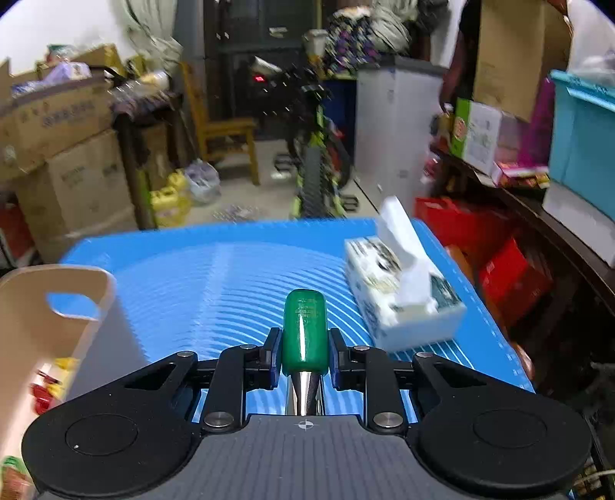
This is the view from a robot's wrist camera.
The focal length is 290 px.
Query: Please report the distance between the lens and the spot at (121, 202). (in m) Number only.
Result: 0.966
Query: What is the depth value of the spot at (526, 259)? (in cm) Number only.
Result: 60.9
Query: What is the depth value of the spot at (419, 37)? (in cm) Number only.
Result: 135.4
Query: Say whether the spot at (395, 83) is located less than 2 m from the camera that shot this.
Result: Yes.
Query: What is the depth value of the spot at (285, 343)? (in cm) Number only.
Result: 12.4
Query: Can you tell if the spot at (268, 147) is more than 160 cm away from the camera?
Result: Yes.
